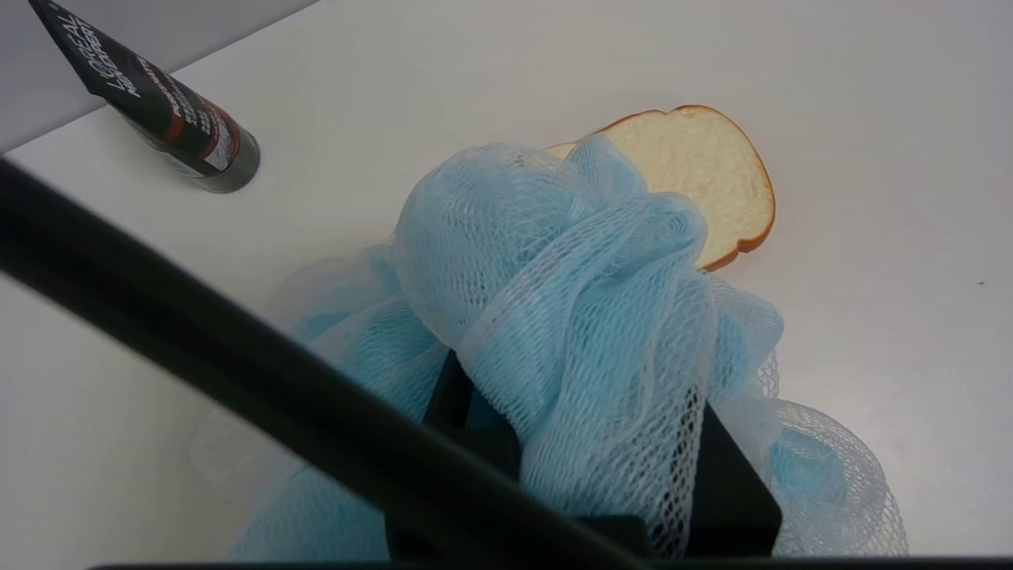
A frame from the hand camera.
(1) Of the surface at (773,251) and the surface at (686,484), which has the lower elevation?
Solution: The surface at (773,251).
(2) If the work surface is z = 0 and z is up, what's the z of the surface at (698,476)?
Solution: 22.4 cm.
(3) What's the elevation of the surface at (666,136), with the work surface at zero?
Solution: 2.1 cm.
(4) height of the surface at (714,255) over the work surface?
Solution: 2.1 cm.
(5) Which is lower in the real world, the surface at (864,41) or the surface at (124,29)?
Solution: The surface at (864,41).
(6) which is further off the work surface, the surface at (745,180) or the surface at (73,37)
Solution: The surface at (73,37).
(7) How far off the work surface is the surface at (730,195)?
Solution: 2.0 cm.
